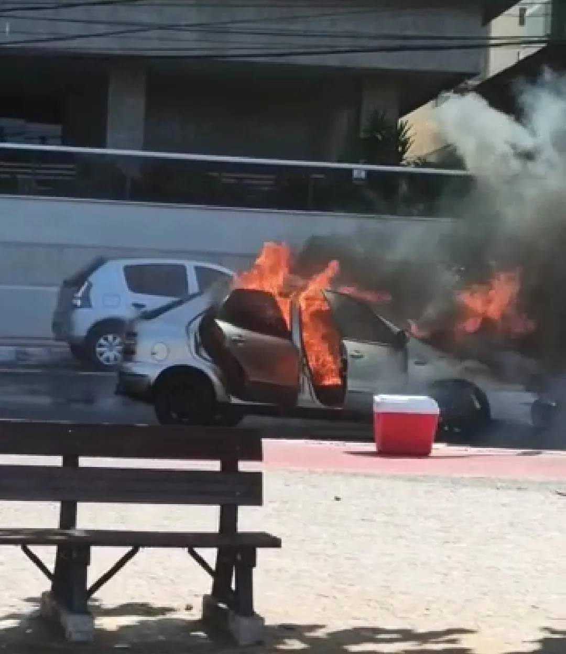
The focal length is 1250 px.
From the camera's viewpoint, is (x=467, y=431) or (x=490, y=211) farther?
(x=467, y=431)

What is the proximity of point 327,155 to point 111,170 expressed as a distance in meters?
7.71

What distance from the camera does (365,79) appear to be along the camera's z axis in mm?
25500

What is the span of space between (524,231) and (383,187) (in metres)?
12.0

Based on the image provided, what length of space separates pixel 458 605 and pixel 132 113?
19581 mm

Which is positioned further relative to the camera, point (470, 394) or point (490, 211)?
point (470, 394)

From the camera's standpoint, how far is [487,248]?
1003 cm

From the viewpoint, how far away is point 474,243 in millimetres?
11250

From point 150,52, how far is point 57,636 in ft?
63.7

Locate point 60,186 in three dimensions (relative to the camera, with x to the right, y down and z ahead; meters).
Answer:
(-3.65, -2.31, 20.42)

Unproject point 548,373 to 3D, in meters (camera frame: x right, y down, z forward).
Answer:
(2.38, 0.42, 11.15)

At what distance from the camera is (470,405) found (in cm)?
1780

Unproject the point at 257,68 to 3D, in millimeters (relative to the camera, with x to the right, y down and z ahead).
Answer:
(-514, -5124, 24688)

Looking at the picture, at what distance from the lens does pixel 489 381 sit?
16.6 m

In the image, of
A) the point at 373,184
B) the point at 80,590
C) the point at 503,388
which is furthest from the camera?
the point at 373,184

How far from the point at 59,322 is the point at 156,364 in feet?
7.61

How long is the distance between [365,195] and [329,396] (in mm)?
3579

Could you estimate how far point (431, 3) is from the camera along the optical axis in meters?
24.5

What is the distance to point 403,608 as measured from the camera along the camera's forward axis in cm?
691

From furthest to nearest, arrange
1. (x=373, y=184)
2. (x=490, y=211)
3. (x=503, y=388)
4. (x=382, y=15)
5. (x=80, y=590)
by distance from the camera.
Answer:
(x=382, y=15) → (x=373, y=184) → (x=503, y=388) → (x=490, y=211) → (x=80, y=590)

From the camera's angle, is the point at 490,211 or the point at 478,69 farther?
the point at 478,69

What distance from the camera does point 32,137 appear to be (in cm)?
3056

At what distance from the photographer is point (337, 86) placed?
26.4m
